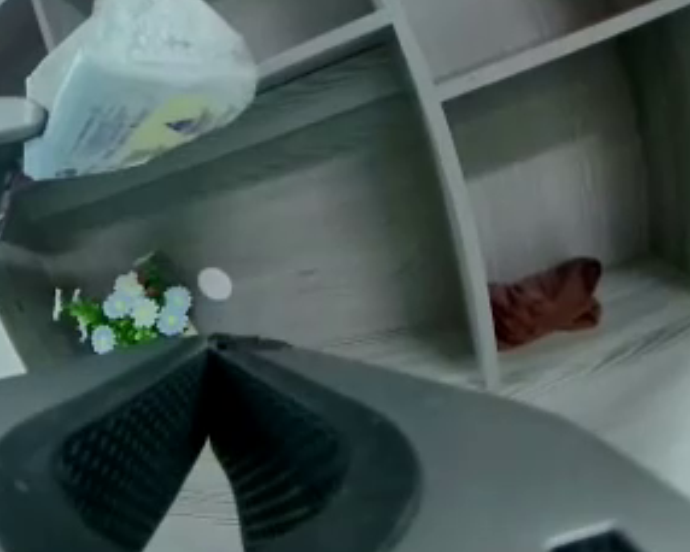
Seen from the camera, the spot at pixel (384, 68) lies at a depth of 0.345 metres.
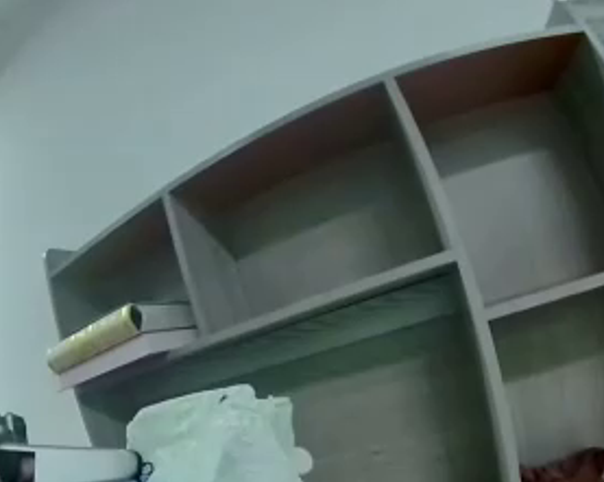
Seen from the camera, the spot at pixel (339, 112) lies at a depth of 0.418 metres.
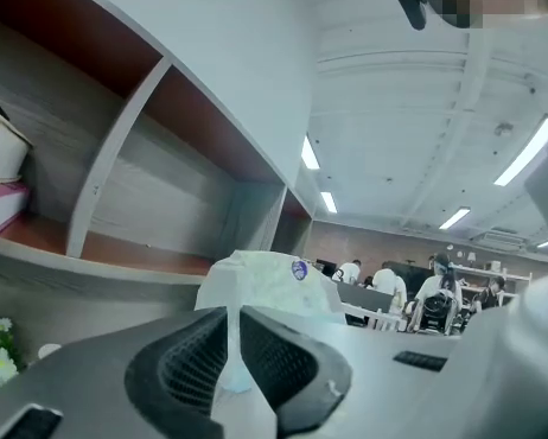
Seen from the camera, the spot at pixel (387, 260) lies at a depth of 4.553 metres.
